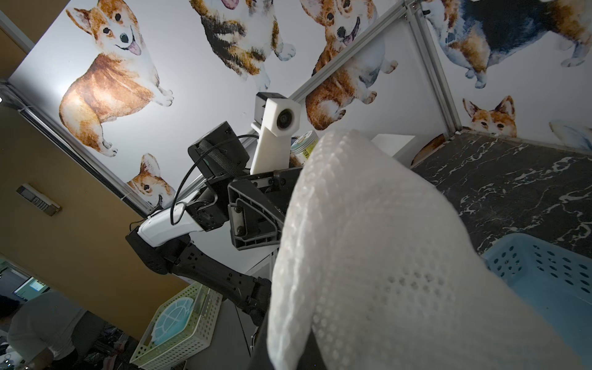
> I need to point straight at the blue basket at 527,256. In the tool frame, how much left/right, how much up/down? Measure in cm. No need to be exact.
It's 38 cm right and 15 cm down in the gripper's frame.
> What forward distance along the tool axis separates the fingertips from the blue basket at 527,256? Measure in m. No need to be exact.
Around 0.19 m forward.
